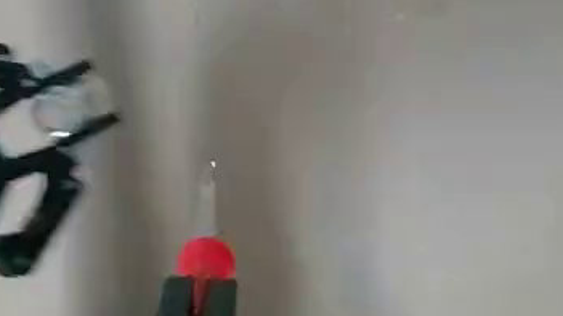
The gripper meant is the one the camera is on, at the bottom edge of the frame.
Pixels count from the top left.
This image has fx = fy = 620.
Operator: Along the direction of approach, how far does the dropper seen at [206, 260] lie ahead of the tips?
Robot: The gripper's remaining advance to be level with the dropper seen at [206, 260] is 0.7 cm.
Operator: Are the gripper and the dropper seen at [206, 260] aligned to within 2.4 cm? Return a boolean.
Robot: true
